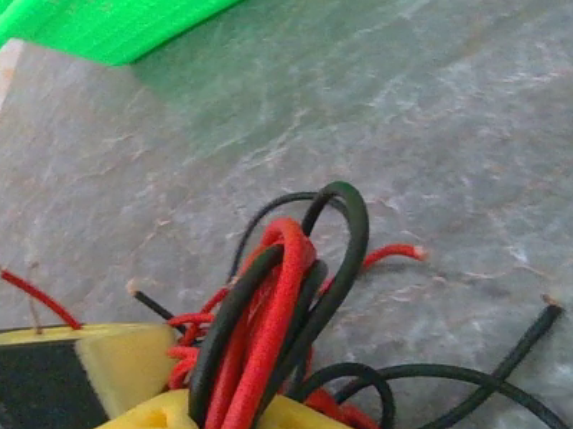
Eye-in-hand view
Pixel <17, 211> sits 19.2 inches from the camera.
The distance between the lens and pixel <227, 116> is 11.3 inches.
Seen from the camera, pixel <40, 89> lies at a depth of 22.0 inches.
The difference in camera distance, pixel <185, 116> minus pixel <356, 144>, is 4.0 inches.
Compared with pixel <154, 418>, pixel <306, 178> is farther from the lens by 5.8 inches.
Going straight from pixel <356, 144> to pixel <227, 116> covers 3.7 inches.
